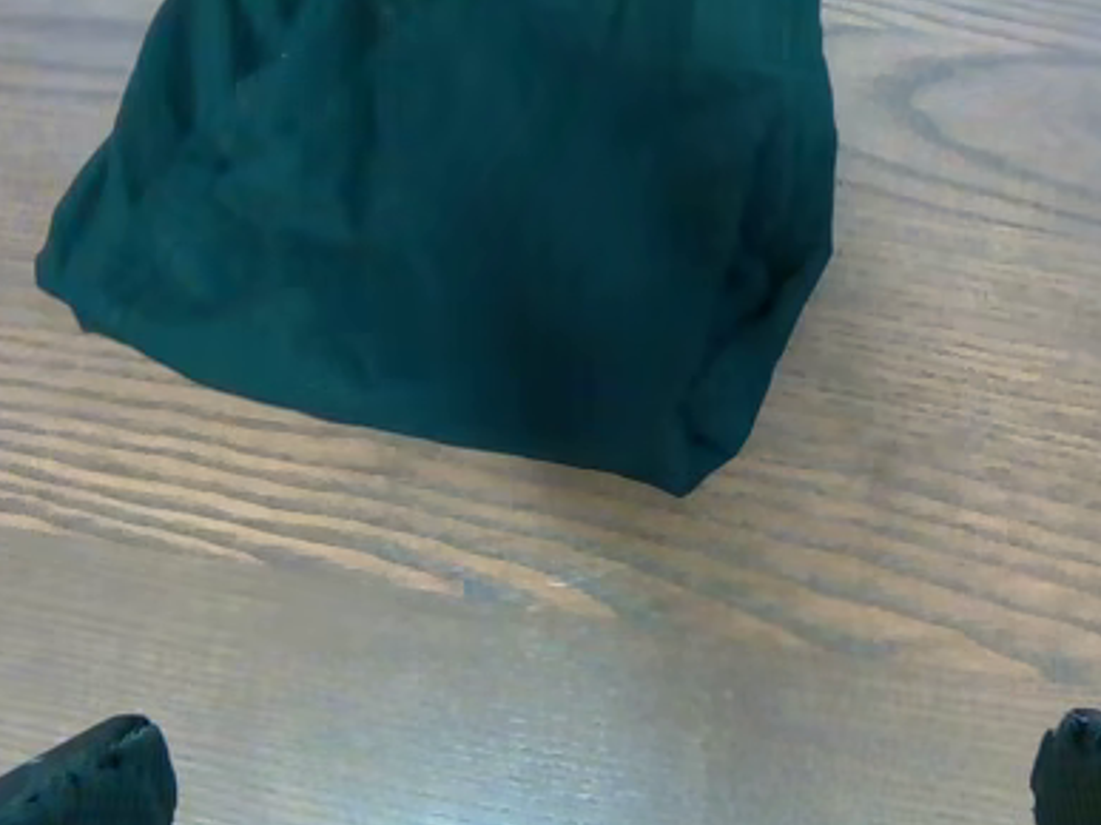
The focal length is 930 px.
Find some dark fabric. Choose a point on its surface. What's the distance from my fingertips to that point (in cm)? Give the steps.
Where the fingertips would meet: pixel (598, 763), depth ≈ 9.5 cm
Dark fabric: pixel (445, 211), depth ≈ 37.0 cm
Ahead = object depth - fingertip depth = 37.0 - 9.5 = 27.5 cm
Right of the fingertips ≈ -6.4 cm
Down from the fingertips ≈ -12.4 cm
Total distance = sqrt(ahead^2 + right^2 + down^2) = sqrt(27.5^2 + (-6.4)^2 + (-12.4)^2) = 30.8 cm
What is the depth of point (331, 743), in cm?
33.6
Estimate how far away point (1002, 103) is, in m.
0.42
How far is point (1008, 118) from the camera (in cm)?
42.0
